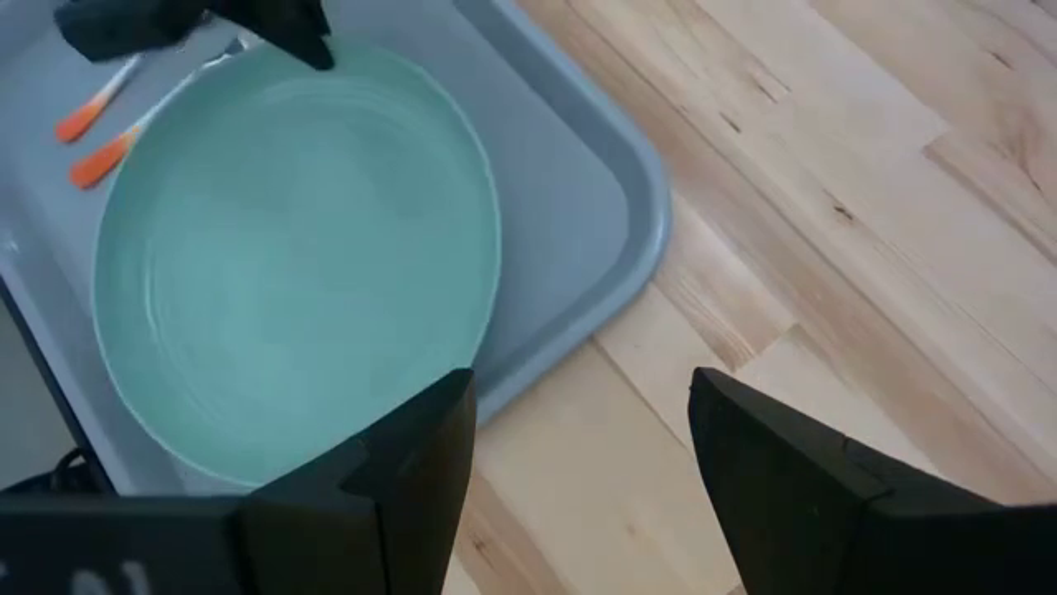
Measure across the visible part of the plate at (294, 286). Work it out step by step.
Physical size ~ 24.8 cm
Opposite edges: (104, 356), (475, 136)
Apparent size = sqrt((475 - 104)**2 + (356 - 136)**2) = 431 px
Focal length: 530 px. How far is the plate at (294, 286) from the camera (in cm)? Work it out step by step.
Depth = focal length * physical size / apparent size = 530 * 24.8 / 431 = 30.5 cm
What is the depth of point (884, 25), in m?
0.302
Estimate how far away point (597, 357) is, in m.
0.295
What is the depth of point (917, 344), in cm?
27.3
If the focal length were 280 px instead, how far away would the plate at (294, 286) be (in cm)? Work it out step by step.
Depth = focal length * physical size / apparent size = 280 * 24.8 / 431 = 16.1 cm
